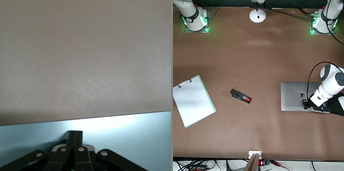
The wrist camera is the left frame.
> From this vantage point, how far off is point x=95, y=143? A rough figure will do.
172 mm
> Along the viewing direction, how far away is point x=122, y=73? A rough figure will do.
201 mm
> In the actual world, point x=95, y=143 is how far from the lid at x=140, y=139? A rough figure will do.
67 mm
